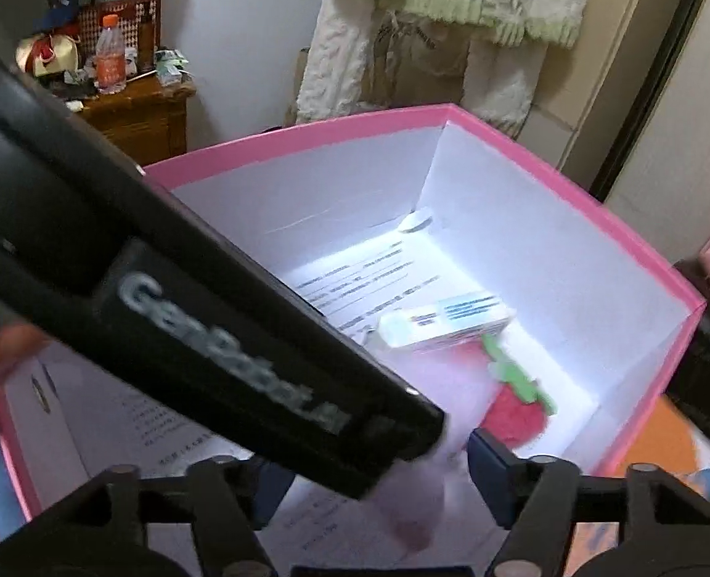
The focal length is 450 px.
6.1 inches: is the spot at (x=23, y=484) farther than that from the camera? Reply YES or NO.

NO

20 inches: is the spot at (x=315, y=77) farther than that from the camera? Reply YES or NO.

YES

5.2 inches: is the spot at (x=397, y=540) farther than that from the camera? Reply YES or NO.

YES

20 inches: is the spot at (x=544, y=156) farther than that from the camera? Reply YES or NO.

YES

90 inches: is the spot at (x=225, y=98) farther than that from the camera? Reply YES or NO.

NO

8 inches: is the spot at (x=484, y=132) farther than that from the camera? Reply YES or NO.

YES

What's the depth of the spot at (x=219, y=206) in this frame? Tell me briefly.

Along the camera's viewing axis, the spot at (x=219, y=206) is 9 inches out.

